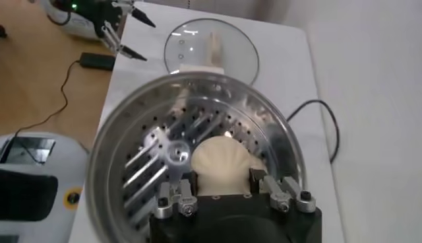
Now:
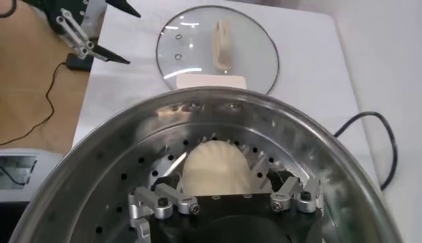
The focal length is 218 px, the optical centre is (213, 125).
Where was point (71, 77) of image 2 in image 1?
[83, 73]
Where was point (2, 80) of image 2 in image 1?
[23, 74]
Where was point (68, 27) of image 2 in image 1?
[108, 33]
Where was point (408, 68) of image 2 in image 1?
[348, 70]
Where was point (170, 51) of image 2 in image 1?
[175, 52]
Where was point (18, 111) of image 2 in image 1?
[36, 101]
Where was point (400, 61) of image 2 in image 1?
[344, 65]
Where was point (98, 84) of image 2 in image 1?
[120, 75]
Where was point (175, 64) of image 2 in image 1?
[178, 62]
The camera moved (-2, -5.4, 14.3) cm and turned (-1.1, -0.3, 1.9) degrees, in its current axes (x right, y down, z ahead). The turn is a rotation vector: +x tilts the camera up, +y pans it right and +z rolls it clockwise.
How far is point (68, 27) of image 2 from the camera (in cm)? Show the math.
Same point in image 1: (108, 33)
Lens distortion: small
With the camera's turn undone = (108, 33) rotated by (1.1, 0.3, -1.9) degrees = (105, 32)
Disparity in x = 105 − 68 = 37 px
Pixels from centre = 105 − 213 = -108 px
Depth = (focal length × move right − pixels from centre × move ahead) / disparity = (218 × (-2) − (-108) × 14.3) / 37 = (-436 − (-1544.4)) / 37 = 1108.4 / 37 = 30.0 cm
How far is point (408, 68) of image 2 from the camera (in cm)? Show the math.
Same point in image 1: (348, 70)
Lens distortion: small
With the camera's turn undone = (348, 70) rotated by (1.1, 0.3, -1.9) degrees = (348, 61)
Disparity in x = 348 − 408 = -60 px
Pixels from centre = 348 − 213 = 135 px
Depth = (focal length × move right − pixels from centre × move ahead) / disparity = (218 × (-2) − 135 × 14.3) / (-60) = (-436 − 1930.5) / (-60) = -2366.5 / (-60) = 39.4 cm
